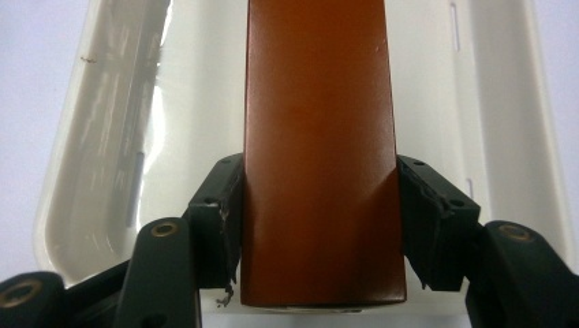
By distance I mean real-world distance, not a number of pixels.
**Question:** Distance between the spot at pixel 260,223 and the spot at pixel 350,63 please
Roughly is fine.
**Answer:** Approx. 0.05 m.

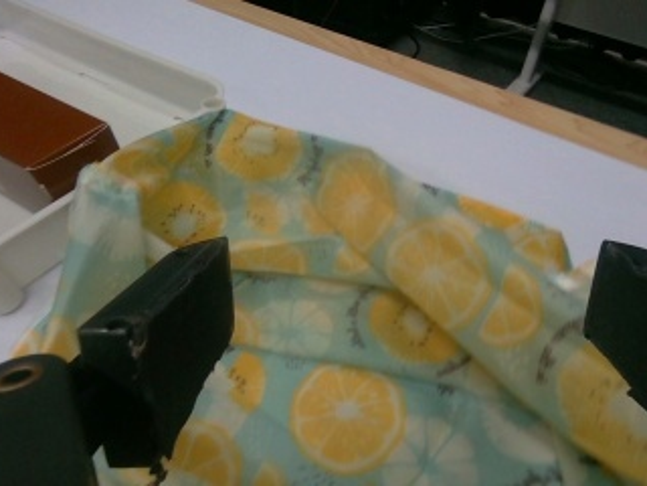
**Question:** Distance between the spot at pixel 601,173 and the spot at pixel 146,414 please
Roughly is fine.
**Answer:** Approx. 0.35 m.

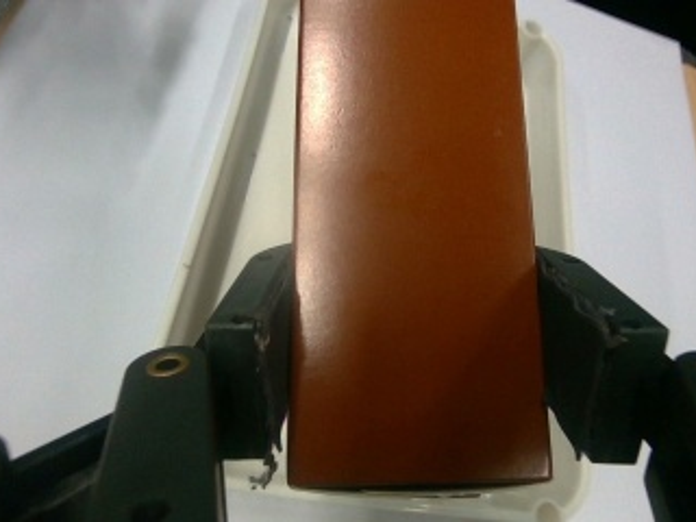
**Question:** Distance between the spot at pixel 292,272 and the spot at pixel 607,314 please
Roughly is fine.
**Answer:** Approx. 0.05 m.

